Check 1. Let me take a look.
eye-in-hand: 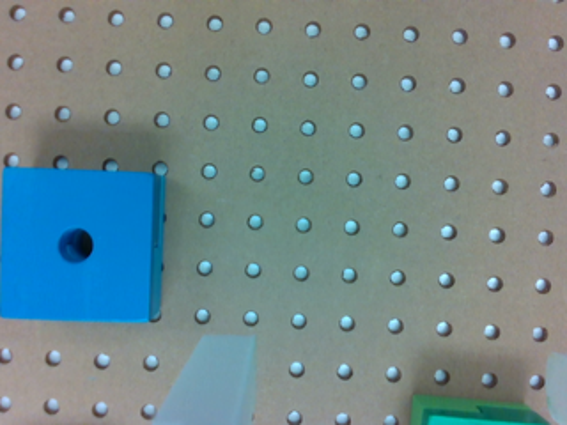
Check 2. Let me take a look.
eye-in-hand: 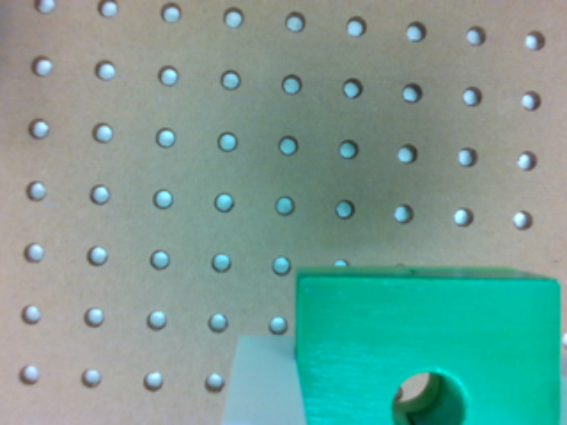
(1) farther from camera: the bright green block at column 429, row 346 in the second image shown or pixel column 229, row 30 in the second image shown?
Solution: pixel column 229, row 30 in the second image shown
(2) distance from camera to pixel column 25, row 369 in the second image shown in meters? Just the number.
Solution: 0.225
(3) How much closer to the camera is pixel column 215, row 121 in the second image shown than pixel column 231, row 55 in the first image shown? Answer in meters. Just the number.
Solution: 0.058
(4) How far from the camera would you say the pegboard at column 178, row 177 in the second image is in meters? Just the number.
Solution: 0.225
